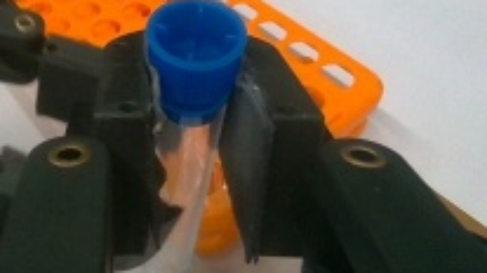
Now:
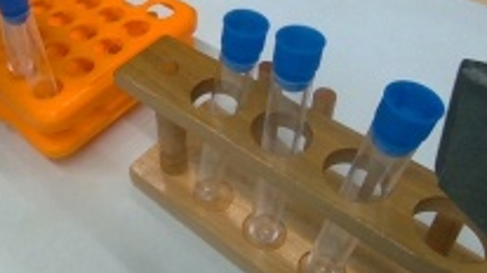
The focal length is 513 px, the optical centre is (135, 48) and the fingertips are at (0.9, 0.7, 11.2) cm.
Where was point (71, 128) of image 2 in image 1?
[226, 222]
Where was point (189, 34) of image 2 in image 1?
[374, 108]
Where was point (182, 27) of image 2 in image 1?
[367, 101]
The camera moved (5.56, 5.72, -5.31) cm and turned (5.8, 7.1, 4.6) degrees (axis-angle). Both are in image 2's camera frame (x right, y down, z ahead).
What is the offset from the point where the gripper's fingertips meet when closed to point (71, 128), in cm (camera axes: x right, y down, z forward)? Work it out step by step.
Same point in image 1: (226, 222)
Lens distortion: small
With the camera's turn undone = (226, 222) rotated by (-5.8, -7.1, -4.6) degrees = (180, 273)
Shift in y = 273 - 128 = 145 px
Pixels from centre = 273 - 48 = 225 px
Depth = (focal length * move down - pixels from centre * move ahead) / shift = (513 * 5.72 - 225 * (-5.31)) / 145 = (2934.36 - (-1194.75)) / 145 = 4129.11 / 145 = 28.5 cm
Right of the camera = (x - centre x) * depth / focal length = (71 - 135) * 28.5 / 513 = -3.6 cm
Down from the camera = (y - centre y) * depth / focal length = (128 - 48) * 28.5 / 513 = 4.4 cm
Offset = (right, down, depth) - fingertips = (-3.6, 4.4, 28.5) - (0.9, 0.7, 11.2) = (-4.5, 3.7, 17.3) cm
Between the fingers? no
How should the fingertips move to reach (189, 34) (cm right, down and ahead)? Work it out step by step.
Same point in image 1: (374, 108)
Lens distortion: small
With the camera's turn undone = (374, 108) rotated by (-5.8, -7.1, -4.6) degrees = (309, 141)
Shift in x = 309 - 189 = 120 px
Pixels from centre = 309 - 135 = 174 px
Depth = (focal length * move right - pixels from centre * move ahead) / shift = (513 * 5.56 - 174 * (-5.31)) / 120 = (2852.28 - (-923.94)) / 120 = 3776.22 / 120 = 31.5 cm
Right of the camera = (x - centre x) * depth / focal length = (189 - 135) * 31.5 / 513 = 3.3 cm
Down from the camera = (y - centre y) * depth / focal length = (34 - 48) * 31.5 / 513 = -0.9 cm
Offset = (right, down, depth) - fingertips = (3.3, -0.9, 31.5) - (0.9, 0.7, 11.2) = (2.4, -1.6, 20.3) cm
Between the fingers? no
